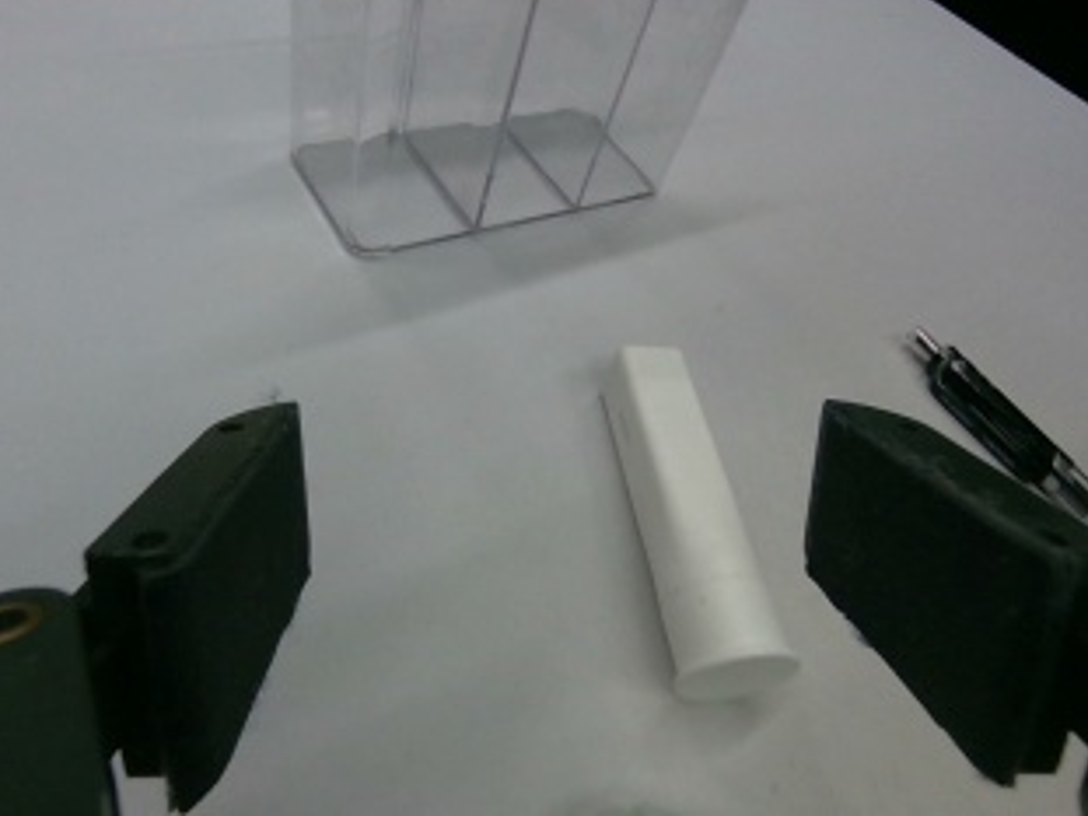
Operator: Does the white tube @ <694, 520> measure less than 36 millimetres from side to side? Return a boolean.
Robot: true
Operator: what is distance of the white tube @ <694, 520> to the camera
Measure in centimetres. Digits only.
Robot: 17.3
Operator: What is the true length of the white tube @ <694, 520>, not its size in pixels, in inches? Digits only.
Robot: 3.5
